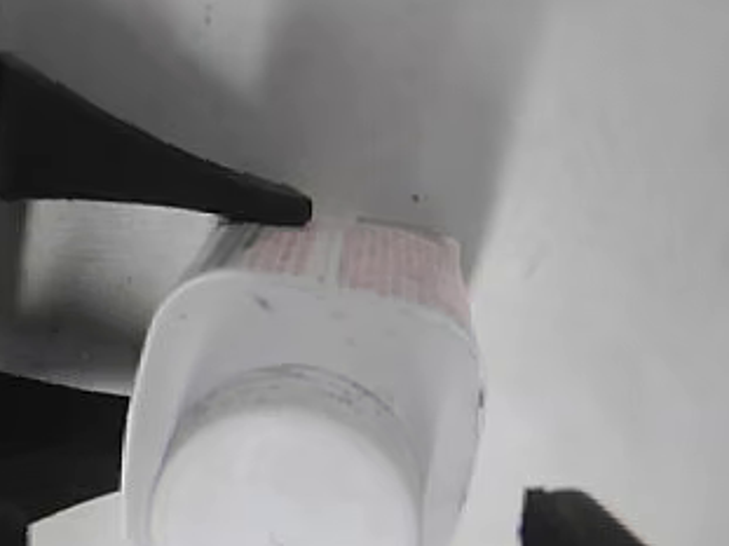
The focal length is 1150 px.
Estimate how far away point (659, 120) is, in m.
0.258
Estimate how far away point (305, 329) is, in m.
0.179
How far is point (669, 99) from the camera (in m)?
0.256
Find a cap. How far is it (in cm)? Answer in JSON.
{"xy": [287, 504], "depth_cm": 16.1}
